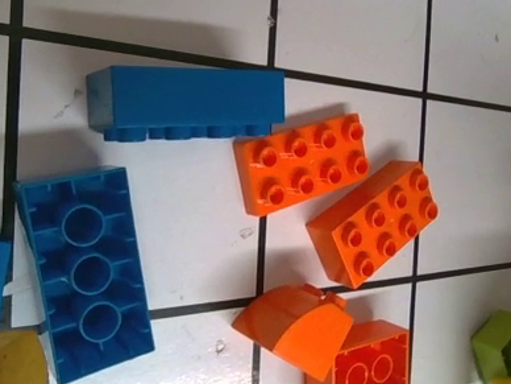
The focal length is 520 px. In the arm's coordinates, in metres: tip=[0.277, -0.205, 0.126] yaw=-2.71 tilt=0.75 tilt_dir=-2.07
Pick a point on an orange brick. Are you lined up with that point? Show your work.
Orange brick: pixel (295, 165)
Going straight down, the gripper lands at: (117, 264)
Gap right in the picture ~ 0.080 m
Gap up in the picture ~ 0.031 m
Picture right, in the arm's axes = (cos(yaw), sin(yaw)) = (cos(-2.71), sin(-2.71)) = (-0.908, -0.418)
Picture up, in the arm's axes = (-sin(yaw), cos(yaw)) = (0.418, -0.908)
Move = gap right * picture right + gap up * picture up = 0.080 * (-0.908, -0.418) + 0.031 * (0.418, -0.908) = (-0.060, -0.062) m
Goal = tip + move = (0.277, -0.205) + (-0.060, -0.062) = (0.217, -0.267) m
Distance to move = sqrt((-0.060)**2 + (-0.062)**2) = 0.086 m
Lined up (within 0.02 m)? 0.086 >= 0.02, so no
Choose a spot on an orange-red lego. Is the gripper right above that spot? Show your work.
Orange-red lego: pixel (369, 375)
Going straight down, the gripper lands at: (117, 264)
Gap right in the picture ~ 0.115 m
Gap up in the picture ~ -0.066 m
Picture right, in the arm's axes = (cos(yaw), sin(yaw)) = (cos(-2.71), sin(-2.71)) = (-0.908, -0.418)
Picture up, in the arm's axes = (-sin(yaw), cos(yaw)) = (0.418, -0.908)
Move = gap right * picture right + gap up * picture up = 0.115 * (-0.908, -0.418) + (-0.066) * (0.418, -0.908) = (-0.132, 0.012) m
Goal = tip + move = (0.277, -0.205) + (-0.132, 0.012) = (0.145, -0.193) m
Distance to move = sqrt((-0.132)**2 + 0.012**2) = 0.133 m
Lined up (within 0.02 m)? 0.133 >= 0.02, so no
